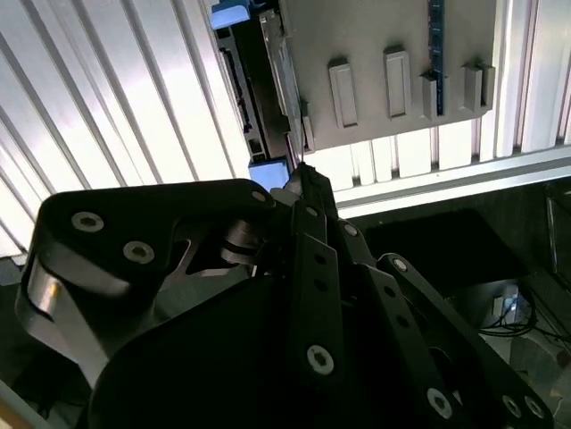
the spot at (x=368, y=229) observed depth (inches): 53.9
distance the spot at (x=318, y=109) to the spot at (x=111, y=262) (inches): 10.8
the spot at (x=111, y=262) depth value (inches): 2.8
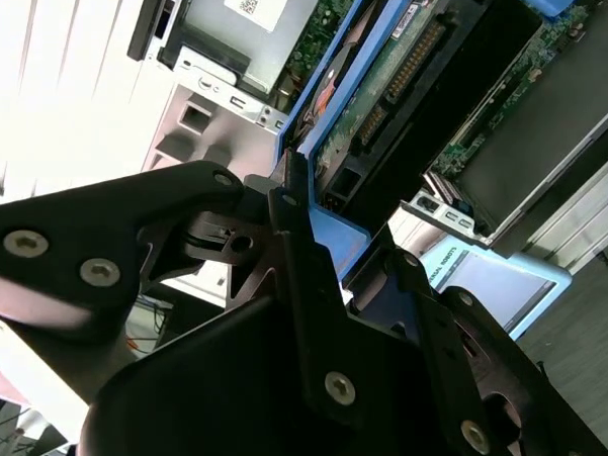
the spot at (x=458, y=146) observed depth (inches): 18.6
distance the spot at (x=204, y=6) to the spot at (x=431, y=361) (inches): 10.9
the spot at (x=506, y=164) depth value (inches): 16.0
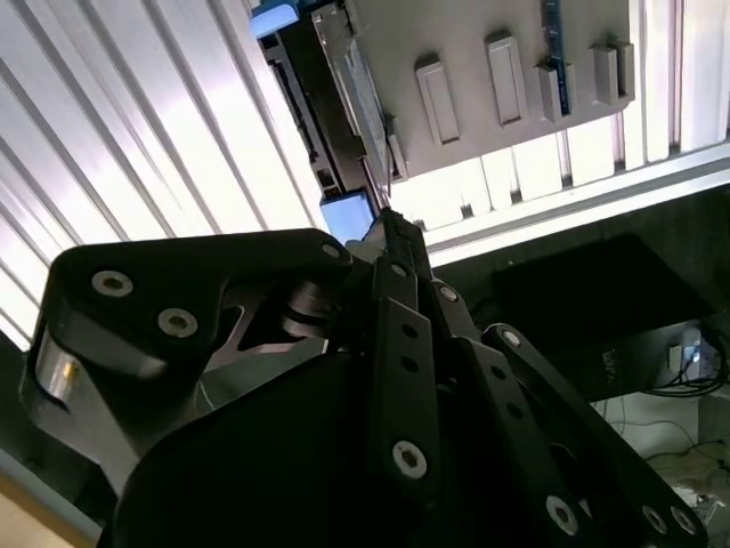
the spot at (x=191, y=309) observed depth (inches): 3.0
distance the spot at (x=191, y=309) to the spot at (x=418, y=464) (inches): 1.8
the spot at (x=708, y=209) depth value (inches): 47.7
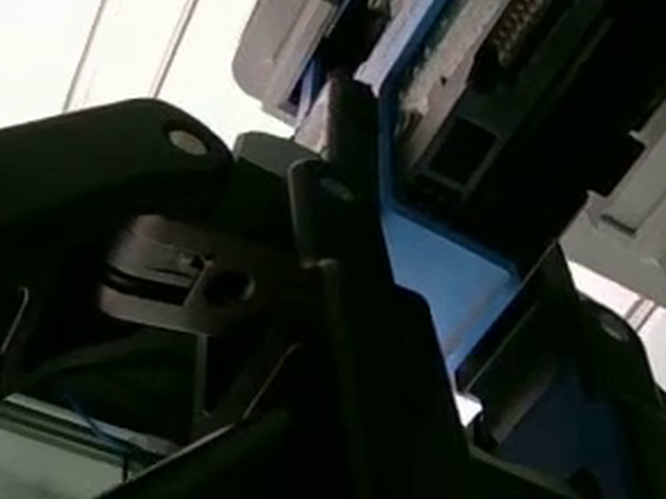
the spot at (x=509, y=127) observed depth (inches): 4.6
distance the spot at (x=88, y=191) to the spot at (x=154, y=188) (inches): 0.3
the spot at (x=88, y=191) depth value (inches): 3.6
